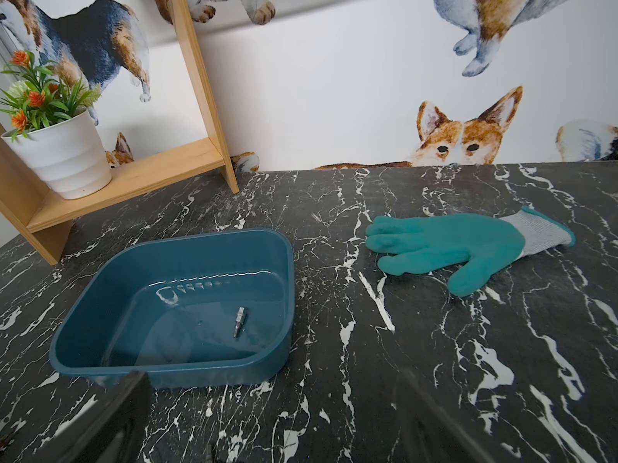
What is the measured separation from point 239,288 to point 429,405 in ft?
0.920

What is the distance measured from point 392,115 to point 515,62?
178 millimetres

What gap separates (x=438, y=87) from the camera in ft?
1.591

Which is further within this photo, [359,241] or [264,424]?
[359,241]

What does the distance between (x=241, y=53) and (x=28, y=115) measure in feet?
1.201

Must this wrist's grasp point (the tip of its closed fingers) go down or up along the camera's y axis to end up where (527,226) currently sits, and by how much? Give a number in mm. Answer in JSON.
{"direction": "up", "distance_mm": 57}

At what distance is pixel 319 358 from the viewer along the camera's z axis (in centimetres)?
26.6

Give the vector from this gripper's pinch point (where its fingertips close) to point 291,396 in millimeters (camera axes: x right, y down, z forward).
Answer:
(-5, 93, 148)

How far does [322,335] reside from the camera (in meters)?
0.285

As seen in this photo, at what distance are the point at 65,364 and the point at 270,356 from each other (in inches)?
7.76

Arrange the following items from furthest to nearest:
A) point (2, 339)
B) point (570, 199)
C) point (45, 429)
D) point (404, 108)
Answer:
point (404, 108), point (570, 199), point (2, 339), point (45, 429)

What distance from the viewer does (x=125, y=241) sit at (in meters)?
0.440

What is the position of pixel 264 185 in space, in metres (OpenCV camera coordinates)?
(-0.098, -0.090, 0.536)

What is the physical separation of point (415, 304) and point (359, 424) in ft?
0.441

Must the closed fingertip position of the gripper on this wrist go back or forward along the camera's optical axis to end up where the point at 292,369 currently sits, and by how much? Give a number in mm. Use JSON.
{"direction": "forward", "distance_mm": 167}

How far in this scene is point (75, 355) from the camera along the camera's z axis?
0.774ft

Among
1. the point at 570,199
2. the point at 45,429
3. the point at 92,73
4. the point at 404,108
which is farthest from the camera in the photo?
the point at 92,73

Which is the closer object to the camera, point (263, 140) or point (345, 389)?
point (345, 389)

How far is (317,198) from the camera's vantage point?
478mm

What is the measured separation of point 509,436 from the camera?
0.217 m

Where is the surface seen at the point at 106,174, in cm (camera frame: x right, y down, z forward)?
(-39.9, -10.4, 45.9)

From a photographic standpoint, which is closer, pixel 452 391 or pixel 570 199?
pixel 452 391

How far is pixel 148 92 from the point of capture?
22.00 inches

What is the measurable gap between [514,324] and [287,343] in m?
0.224

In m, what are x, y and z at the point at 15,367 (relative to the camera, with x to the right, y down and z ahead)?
(-0.365, 0.159, 0.271)

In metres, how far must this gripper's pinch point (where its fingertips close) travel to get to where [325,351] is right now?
0.191

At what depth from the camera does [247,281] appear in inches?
13.49
